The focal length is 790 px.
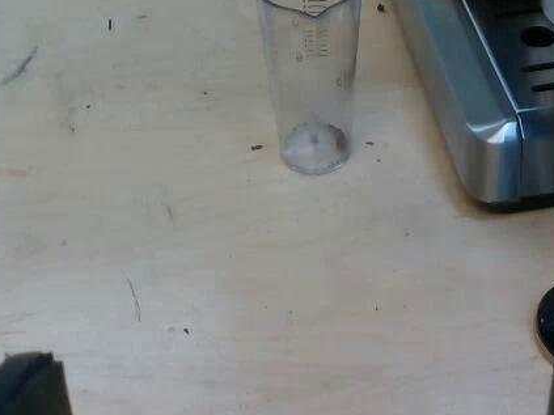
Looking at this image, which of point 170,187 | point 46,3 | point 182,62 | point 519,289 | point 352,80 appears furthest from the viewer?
point 46,3

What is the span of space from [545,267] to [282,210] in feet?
0.452

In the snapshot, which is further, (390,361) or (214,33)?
(214,33)

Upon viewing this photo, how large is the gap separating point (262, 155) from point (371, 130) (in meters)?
0.065

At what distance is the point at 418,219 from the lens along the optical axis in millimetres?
417

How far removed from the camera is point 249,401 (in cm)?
35.4

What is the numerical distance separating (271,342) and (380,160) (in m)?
0.132

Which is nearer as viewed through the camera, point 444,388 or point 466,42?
point 444,388

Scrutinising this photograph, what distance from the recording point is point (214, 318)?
0.385 meters

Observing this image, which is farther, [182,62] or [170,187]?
[182,62]

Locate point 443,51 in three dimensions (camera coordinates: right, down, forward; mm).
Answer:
(90, -84, 432)

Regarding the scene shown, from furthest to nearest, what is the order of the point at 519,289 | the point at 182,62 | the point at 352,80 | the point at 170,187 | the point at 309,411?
the point at 182,62 → the point at 170,187 → the point at 352,80 → the point at 519,289 → the point at 309,411

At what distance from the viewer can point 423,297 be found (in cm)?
38.3

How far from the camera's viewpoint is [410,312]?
0.378m

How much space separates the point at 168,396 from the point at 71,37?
0.945 ft

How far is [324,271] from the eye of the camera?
39.8 cm

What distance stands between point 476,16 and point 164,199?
199 millimetres

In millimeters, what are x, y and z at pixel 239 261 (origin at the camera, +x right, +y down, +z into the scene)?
(-20, 28, 407)

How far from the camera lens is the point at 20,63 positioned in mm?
530

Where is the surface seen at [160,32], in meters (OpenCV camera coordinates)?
(-0.079, -0.119, 0.542)

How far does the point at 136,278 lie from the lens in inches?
15.94

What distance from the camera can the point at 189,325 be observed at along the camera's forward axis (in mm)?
383

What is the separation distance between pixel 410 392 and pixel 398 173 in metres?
0.135
